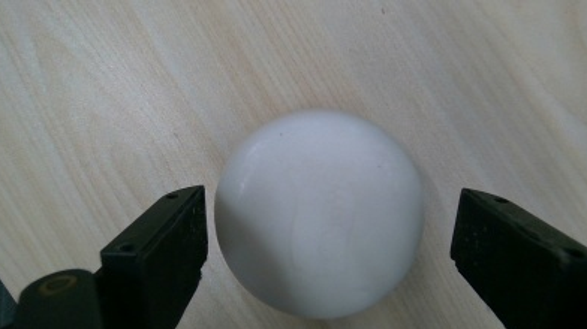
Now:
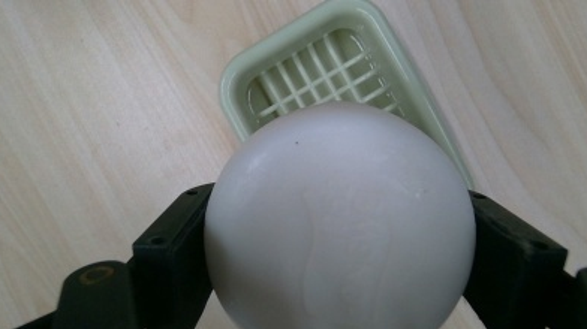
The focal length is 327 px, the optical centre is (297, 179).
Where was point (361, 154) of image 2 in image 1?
moved
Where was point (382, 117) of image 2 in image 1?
moved
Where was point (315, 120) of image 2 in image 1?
moved
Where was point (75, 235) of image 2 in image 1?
out of view
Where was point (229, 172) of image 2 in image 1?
moved
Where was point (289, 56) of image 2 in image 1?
out of view
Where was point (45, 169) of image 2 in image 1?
out of view
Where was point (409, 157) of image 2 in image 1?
moved
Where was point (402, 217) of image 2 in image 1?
moved
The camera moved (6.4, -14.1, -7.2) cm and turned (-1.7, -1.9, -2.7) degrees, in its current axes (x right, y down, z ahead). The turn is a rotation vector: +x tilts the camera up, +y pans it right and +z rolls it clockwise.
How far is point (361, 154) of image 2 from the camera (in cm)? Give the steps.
Match in image 1: it moved, so can't triangulate
Depth ≈ 6.8 cm
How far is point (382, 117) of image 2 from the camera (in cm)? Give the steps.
Match in image 1: it moved, so can't triangulate
Depth ≈ 7.4 cm
